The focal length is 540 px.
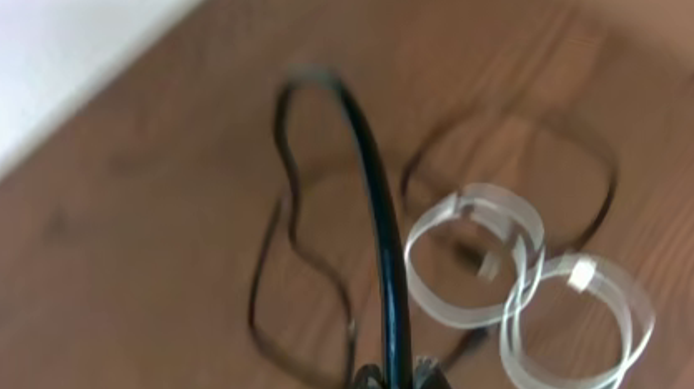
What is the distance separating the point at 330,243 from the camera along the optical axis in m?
0.44

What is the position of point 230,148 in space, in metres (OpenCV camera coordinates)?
(-0.101, -0.039, 0.486)

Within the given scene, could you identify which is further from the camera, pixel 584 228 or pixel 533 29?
pixel 533 29

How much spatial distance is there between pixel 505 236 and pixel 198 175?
26.4 cm

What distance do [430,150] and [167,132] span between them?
0.23 meters

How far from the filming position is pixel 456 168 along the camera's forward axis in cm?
45.2

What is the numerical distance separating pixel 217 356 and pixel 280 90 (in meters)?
0.24

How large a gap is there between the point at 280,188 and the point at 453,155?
0.15 m

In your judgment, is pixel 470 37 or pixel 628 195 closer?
pixel 628 195

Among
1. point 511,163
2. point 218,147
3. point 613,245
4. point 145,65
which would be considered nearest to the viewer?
point 613,245

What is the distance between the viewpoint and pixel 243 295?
1.414 ft

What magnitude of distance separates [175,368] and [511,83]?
1.203 ft

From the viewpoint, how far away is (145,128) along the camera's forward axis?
50.3 centimetres

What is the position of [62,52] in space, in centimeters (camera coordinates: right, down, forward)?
(-23.7, -11.8, 47.7)

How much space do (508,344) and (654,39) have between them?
312 mm

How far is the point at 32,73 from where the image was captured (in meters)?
0.46

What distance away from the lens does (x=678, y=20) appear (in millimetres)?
480

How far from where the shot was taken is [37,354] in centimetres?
43.0

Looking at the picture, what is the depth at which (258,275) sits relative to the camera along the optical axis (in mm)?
437

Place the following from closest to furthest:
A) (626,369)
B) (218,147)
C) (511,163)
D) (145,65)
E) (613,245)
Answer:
(626,369) < (613,245) < (511,163) < (218,147) < (145,65)

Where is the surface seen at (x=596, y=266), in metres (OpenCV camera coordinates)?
(0.195, 0.056, 0.405)

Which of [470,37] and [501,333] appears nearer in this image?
[501,333]

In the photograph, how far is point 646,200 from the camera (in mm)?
420
